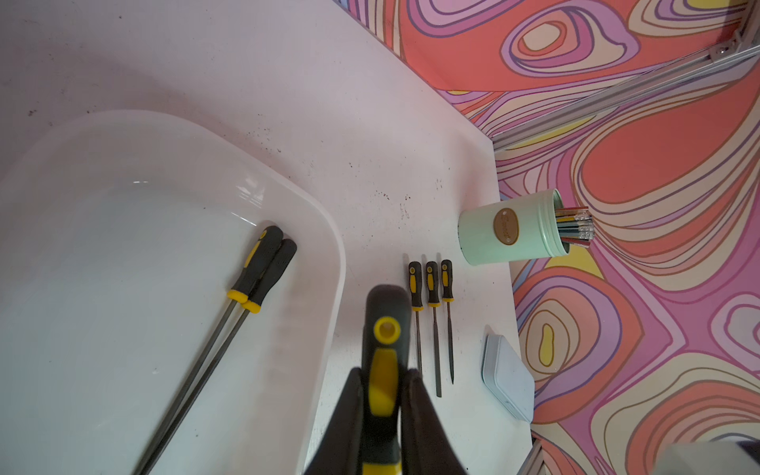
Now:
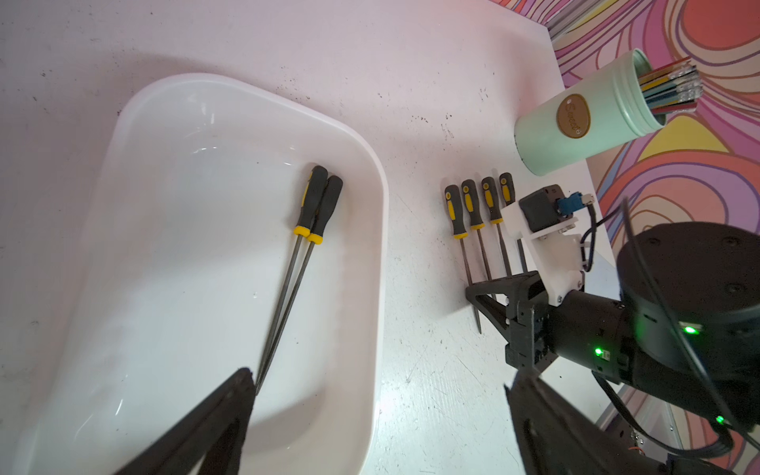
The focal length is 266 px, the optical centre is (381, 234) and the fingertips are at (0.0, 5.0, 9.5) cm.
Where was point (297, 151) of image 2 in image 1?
[255, 205]
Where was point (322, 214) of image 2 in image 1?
[267, 279]
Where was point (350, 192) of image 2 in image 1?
[302, 258]
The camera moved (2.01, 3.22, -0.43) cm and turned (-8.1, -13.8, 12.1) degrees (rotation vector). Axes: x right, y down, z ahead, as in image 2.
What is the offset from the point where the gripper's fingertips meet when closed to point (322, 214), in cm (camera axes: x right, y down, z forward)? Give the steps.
In image 1: (267, 279)
Lens distortion: small, but non-square pixels can throw off triangulation
Depth ≈ 23.5 cm
Right of the camera ≈ -5.2 cm
Down from the camera ≈ -1.6 cm
Offset = (right, down, depth) - fingertips = (-5.2, -1.6, 23.5) - (0.0, 5.0, 9.5) = (-5.2, -6.6, 14.0) cm
Between the fingers? no
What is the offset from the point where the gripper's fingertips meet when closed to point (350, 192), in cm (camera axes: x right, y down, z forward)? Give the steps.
In image 1: (302, 258)
Lens distortion: small, but non-square pixels can throw off triangulation
Depth ≈ 25.7 cm
Right of the camera ≈ -3.0 cm
Down from the camera ≈ -3.8 cm
Offset = (right, down, depth) - fingertips = (-3.0, -3.8, 25.7) - (0.0, 5.0, 9.5) = (-3.0, -8.8, 16.2) cm
Between the fingers? no
